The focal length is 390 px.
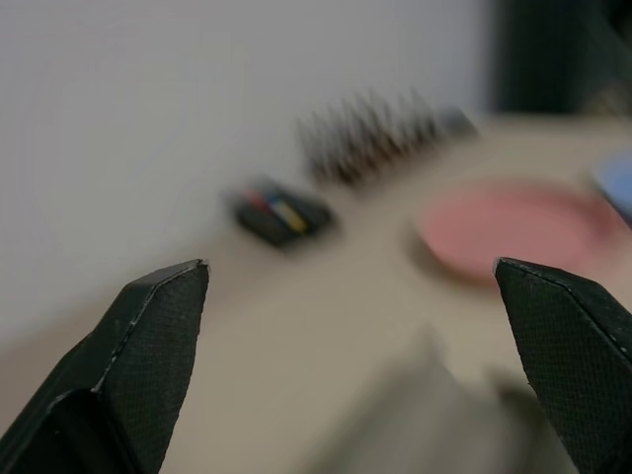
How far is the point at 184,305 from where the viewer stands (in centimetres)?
8.5

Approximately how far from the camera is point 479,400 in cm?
28.1

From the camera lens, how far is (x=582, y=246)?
1.364ft

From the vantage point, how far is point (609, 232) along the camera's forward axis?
0.415 m

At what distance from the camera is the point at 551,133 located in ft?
2.592

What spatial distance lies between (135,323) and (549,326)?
0.079 m

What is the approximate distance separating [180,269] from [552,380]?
0.271 feet

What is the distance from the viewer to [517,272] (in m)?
0.092

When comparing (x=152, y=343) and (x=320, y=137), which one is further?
(x=320, y=137)

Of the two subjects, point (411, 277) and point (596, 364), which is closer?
point (596, 364)

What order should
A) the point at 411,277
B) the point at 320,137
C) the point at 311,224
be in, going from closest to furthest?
the point at 411,277, the point at 311,224, the point at 320,137

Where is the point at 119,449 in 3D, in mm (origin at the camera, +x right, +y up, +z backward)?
(-32, -34, -60)

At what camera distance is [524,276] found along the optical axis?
0.089 m

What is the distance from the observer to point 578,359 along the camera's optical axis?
7.0cm

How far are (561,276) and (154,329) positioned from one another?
0.080m

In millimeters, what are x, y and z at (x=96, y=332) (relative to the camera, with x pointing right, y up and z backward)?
(-38, -16, -64)

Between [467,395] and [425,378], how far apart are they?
3.3 centimetres

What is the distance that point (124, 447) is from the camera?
0.198 feet

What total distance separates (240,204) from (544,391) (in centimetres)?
61.5

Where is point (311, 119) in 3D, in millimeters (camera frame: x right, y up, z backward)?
(-16, 215, -722)

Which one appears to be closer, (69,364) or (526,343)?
(69,364)

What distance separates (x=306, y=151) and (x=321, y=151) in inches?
1.35

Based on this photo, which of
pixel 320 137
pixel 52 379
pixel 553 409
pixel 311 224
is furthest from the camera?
pixel 320 137
